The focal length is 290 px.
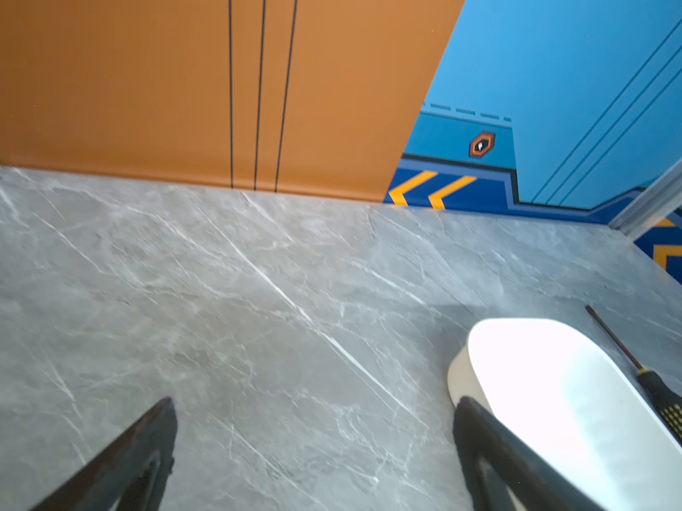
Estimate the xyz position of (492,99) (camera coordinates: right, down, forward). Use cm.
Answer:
(23.7, -23.1, 46.6)

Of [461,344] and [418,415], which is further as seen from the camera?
[461,344]

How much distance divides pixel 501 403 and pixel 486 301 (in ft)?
0.453

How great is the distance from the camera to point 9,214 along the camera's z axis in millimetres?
311

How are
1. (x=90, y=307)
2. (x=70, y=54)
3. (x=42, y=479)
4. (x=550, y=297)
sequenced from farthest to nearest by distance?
(x=550, y=297), (x=70, y=54), (x=90, y=307), (x=42, y=479)

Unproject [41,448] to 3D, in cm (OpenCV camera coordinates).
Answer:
(-22.1, 13.4, 19.7)

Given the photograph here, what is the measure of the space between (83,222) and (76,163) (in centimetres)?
13.7

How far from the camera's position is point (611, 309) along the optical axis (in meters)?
0.486

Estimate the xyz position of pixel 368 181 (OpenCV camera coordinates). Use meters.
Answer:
(0.047, -0.125, 0.522)

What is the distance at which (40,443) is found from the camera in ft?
0.650

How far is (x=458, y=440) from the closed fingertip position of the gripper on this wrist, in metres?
0.047

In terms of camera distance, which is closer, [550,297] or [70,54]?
[70,54]

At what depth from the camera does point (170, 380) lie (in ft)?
0.818

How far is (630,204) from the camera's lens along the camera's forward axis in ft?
2.274

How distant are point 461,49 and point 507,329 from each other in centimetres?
35.4

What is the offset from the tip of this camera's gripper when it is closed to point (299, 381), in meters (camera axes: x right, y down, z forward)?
(-0.034, 0.066, 0.186)

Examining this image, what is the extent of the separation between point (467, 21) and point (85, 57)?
48.7cm

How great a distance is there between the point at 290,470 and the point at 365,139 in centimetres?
42.1

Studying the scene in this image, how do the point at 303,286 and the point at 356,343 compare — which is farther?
the point at 303,286

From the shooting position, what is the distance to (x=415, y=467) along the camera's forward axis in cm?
25.9

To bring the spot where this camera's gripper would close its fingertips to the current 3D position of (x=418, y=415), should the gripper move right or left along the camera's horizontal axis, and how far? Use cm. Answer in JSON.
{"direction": "right", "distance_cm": 8.3}

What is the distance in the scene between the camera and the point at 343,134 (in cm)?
45.4

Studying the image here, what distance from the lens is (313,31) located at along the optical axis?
0.357 m

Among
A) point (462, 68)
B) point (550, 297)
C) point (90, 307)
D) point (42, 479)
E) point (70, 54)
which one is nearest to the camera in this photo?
point (42, 479)

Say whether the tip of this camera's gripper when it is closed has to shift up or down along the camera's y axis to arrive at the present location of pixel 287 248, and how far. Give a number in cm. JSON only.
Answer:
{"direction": "up", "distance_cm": 5.8}

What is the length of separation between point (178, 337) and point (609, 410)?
1.434 feet

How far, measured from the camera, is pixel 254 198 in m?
0.441
